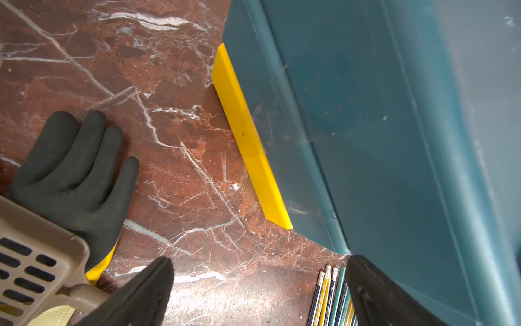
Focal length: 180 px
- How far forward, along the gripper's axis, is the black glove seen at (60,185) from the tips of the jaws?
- Looks like 8.2 centimetres.
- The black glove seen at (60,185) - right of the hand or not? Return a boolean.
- False
